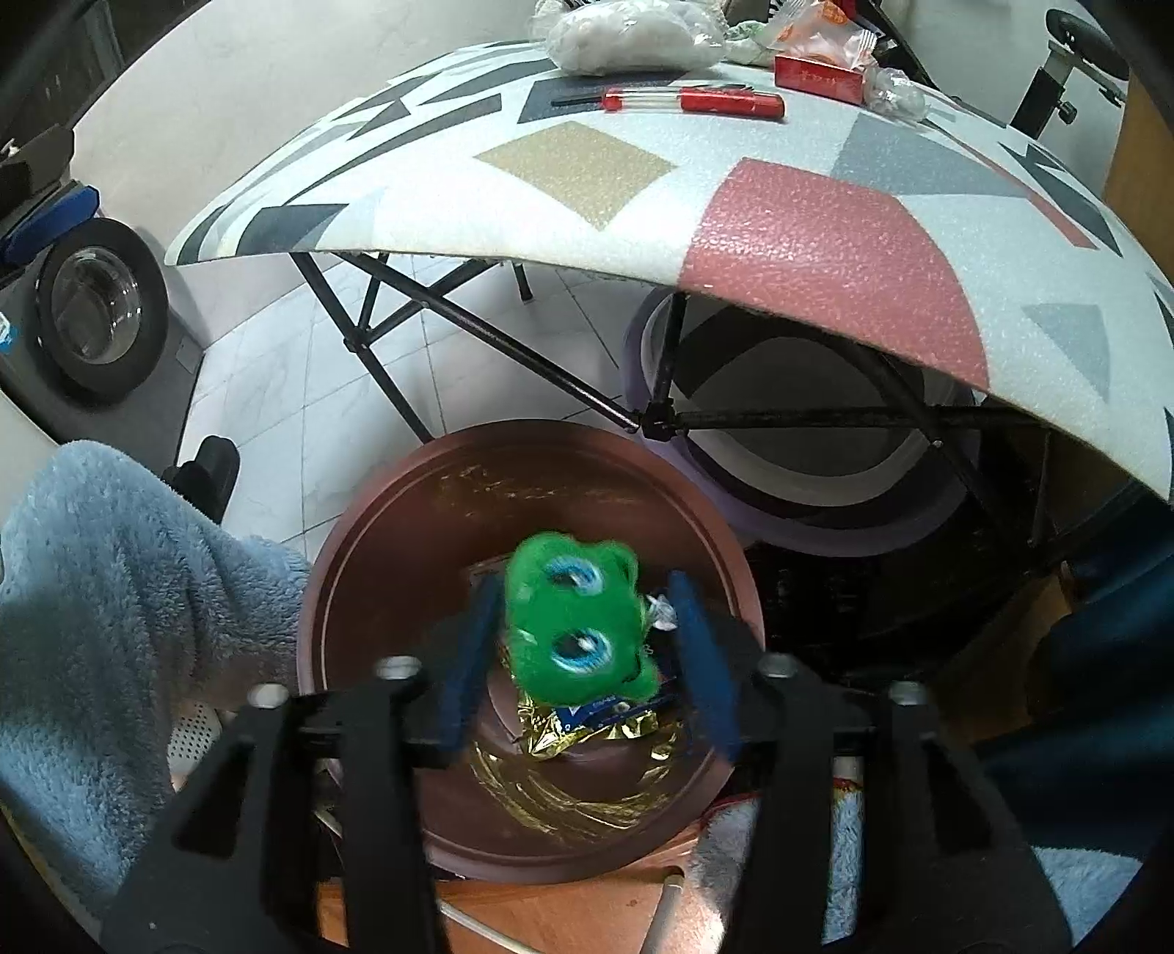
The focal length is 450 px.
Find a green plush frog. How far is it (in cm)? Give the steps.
Location: (577, 614)
Edges: (506, 622), (647, 614)
Size in the image = sqrt((647 - 506)**2 + (622 - 614)**2) = 141 px
Physical size ~ 3.4 cm
Depth = focal length * physical size / size in the image = 450 * 3.4 / 141 = 10.9 cm
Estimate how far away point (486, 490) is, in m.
0.304
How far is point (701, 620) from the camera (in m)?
0.095
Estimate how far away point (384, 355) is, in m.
0.836
